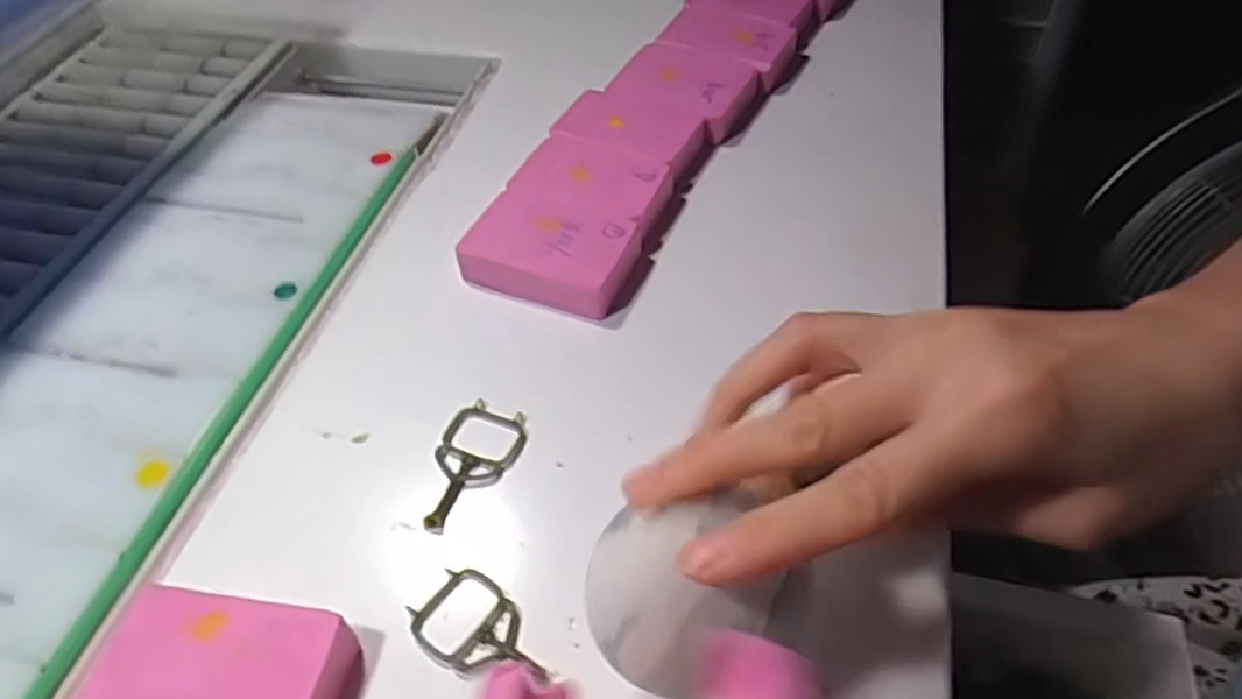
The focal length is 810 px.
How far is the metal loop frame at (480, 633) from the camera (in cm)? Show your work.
Edges: (447, 569), (547, 680)
Real size ≈ 4.7 cm
Apparent size = √((547 − 447)² + (680 − 569)²) = 149 px
Distance from the camera = focal length × real size / apparent size = 810 × 4.7 / 149 = 25.6 cm
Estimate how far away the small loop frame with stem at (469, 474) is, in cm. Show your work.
Edges: (526, 416), (423, 526)
Real size ≈ 5.5 cm
Apparent size = √((526 − 423)² + (526 − 416)²) = 151 px
Distance from the camera = focal length × real size / apparent size = 810 × 5.5 / 151 = 29.5 cm
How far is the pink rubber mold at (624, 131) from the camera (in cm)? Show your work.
Edges: (574, 101), (699, 154)
Real size ≈ 6.9 cm
Apparent size = √((699 − 574)² + (154 − 101)²) = 136 px
Distance from the camera = focal length × real size / apparent size = 810 × 6.9 / 136 = 41.1 cm
